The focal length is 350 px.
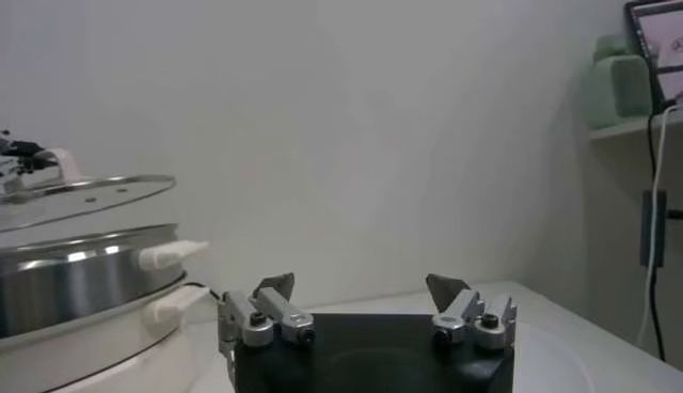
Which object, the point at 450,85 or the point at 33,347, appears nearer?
the point at 33,347

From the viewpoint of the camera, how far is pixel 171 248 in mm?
401

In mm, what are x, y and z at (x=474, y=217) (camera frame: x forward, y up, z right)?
(748, -41, 276)

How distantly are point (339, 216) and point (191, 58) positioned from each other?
17.61 inches

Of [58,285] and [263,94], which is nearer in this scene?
[58,285]

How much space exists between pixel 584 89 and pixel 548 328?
54.9 cm

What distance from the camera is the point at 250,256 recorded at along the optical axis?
0.724 metres

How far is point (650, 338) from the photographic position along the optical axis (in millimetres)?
591

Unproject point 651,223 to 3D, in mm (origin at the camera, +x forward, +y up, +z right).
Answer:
(533, -39, 470)

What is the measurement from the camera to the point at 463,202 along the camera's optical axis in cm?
74.7

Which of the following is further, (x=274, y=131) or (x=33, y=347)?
(x=274, y=131)

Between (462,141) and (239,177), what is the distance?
0.477 m

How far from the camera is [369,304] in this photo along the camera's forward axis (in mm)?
698

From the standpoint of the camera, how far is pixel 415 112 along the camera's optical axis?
29.14 inches

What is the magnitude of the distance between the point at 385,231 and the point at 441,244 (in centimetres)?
12.3

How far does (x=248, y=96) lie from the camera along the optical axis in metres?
0.721

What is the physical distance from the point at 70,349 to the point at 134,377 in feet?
0.235

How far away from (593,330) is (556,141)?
43.1cm

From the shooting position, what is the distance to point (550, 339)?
1.435ft

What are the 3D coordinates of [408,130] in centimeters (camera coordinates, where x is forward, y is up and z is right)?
(73.9, 14.2, 13.2)

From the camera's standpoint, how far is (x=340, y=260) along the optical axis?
73.2 cm
